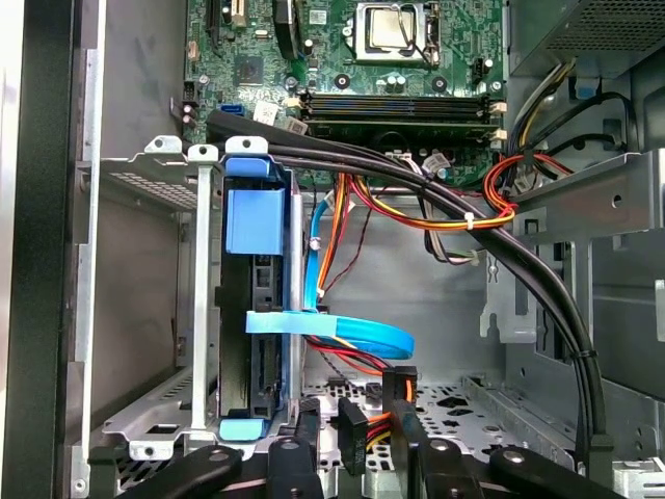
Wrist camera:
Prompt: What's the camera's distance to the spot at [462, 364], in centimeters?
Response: 32.2 cm

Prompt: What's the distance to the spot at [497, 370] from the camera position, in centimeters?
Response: 32.1 cm

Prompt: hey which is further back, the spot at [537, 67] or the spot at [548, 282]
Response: The spot at [537, 67]

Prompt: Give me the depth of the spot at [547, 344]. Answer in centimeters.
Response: 31.6 cm

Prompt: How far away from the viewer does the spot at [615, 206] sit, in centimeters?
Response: 19.4 cm

